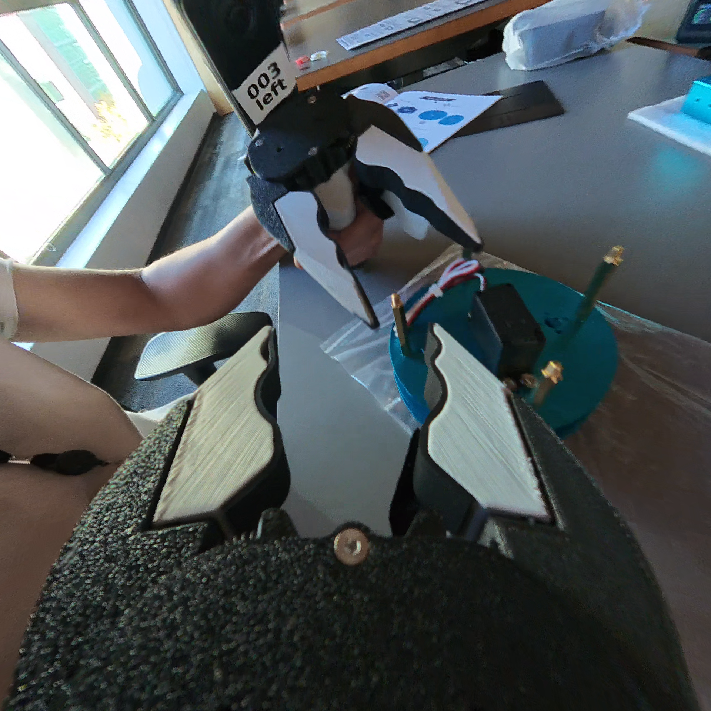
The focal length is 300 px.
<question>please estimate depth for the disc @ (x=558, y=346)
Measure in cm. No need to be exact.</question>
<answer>approximately 16 centimeters</answer>
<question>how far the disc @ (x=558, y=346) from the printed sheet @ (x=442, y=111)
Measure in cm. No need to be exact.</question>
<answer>approximately 50 centimeters</answer>
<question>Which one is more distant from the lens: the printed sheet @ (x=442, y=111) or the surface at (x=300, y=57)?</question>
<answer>the surface at (x=300, y=57)</answer>
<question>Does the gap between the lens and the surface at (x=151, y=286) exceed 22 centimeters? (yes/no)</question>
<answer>yes</answer>
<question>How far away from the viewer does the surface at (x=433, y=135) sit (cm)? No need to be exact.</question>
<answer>approximately 44 centimeters</answer>
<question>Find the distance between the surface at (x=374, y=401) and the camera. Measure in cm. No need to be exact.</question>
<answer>approximately 22 centimeters</answer>
